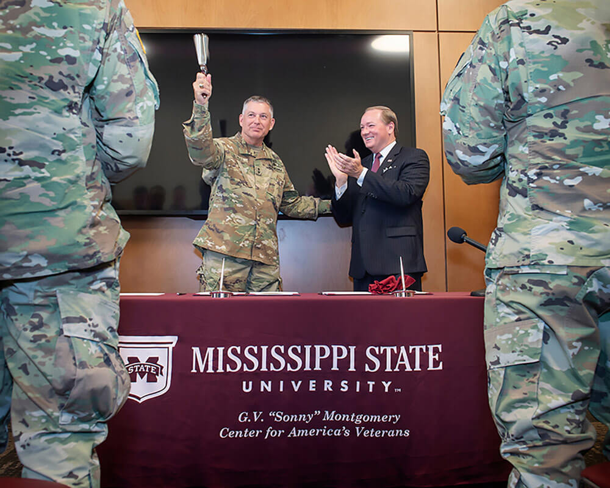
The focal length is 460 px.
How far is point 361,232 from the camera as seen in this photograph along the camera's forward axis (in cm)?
247

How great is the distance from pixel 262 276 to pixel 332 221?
0.96m

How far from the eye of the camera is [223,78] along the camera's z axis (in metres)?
3.16

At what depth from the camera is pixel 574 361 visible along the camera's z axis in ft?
3.36

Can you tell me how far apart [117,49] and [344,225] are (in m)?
2.28

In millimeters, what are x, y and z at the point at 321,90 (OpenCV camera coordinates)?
(111, -1057, 3199)

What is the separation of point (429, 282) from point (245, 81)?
1.89m

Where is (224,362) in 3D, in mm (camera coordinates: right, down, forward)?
(-255, 377, 1475)

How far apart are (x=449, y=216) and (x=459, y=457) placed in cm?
207

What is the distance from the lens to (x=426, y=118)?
10.9ft

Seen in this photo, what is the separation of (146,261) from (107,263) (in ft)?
7.41

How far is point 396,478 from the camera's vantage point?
4.94 feet

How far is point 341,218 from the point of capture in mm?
2785

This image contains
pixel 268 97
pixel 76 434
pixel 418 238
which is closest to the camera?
pixel 76 434

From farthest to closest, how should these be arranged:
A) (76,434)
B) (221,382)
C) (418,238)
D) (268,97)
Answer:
(268,97)
(418,238)
(221,382)
(76,434)

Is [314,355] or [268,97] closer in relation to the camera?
[314,355]

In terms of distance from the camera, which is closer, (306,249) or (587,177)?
(587,177)

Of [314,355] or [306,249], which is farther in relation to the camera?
[306,249]

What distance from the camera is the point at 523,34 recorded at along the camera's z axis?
1.14 meters

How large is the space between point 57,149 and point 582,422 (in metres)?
1.32

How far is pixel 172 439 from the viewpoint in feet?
4.77

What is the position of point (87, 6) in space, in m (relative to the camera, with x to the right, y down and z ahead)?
(-0.49, -0.54, 1.06)

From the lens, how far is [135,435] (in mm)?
1449
